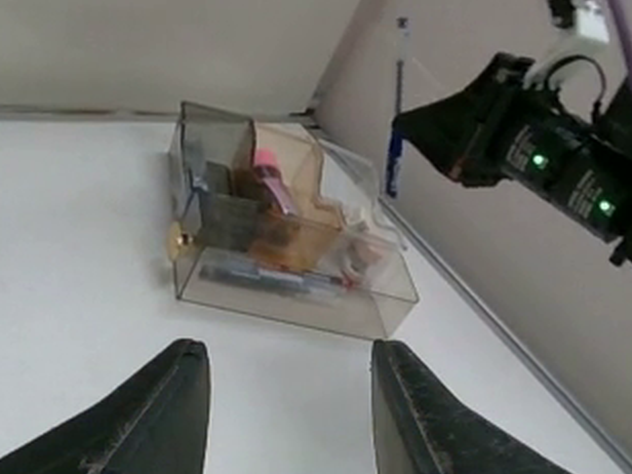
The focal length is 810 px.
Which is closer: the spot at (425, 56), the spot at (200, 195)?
Looking at the spot at (425, 56) and the spot at (200, 195), what sits nearer the lens is the spot at (200, 195).
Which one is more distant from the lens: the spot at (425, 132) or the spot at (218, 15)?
When the spot at (425, 132) and the spot at (218, 15) are compared by camera distance, the farther is the spot at (218, 15).
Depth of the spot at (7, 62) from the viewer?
The spot at (7, 62) has a depth from the camera of 31.3 inches.
